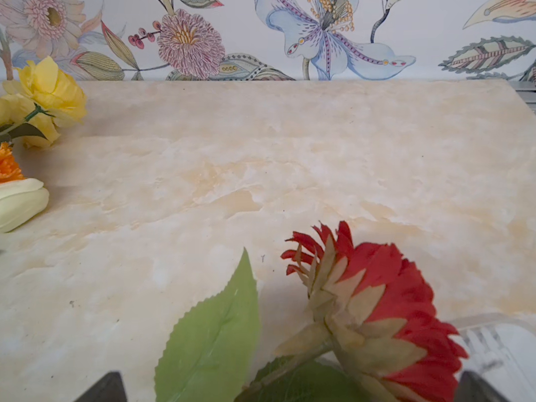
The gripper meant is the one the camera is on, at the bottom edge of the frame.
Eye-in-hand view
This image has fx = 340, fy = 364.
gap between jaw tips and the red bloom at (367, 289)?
56 millimetres
